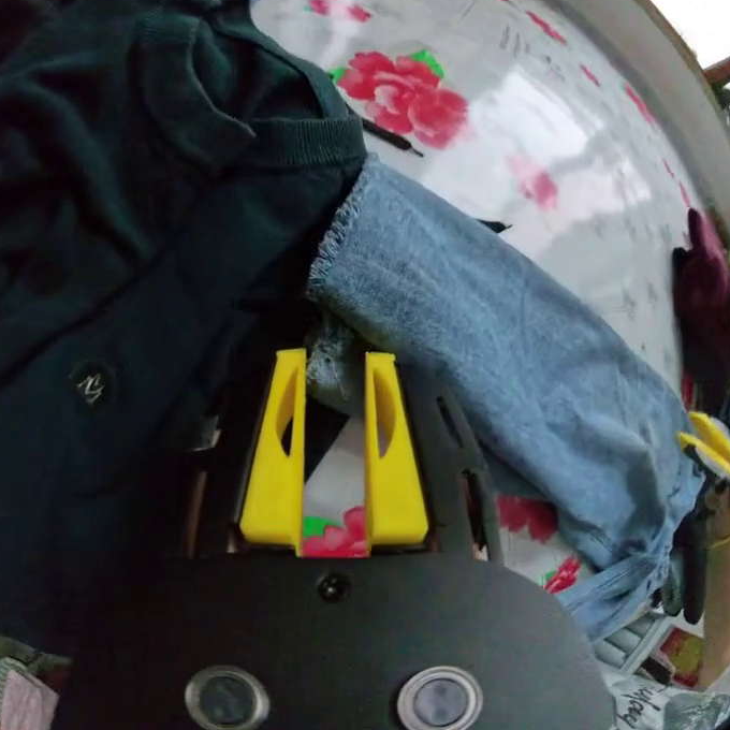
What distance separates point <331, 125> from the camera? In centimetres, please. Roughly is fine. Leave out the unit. 14
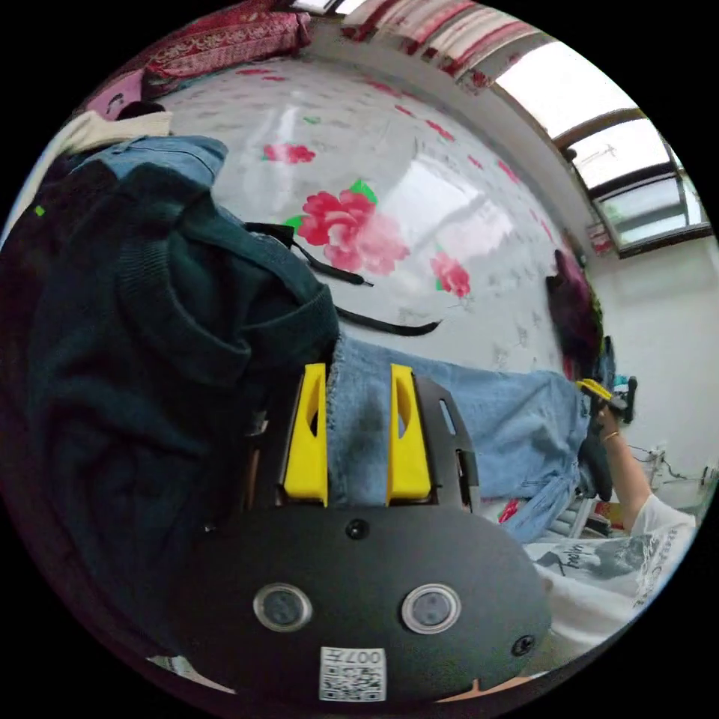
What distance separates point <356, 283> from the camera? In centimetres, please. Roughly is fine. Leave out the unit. 22
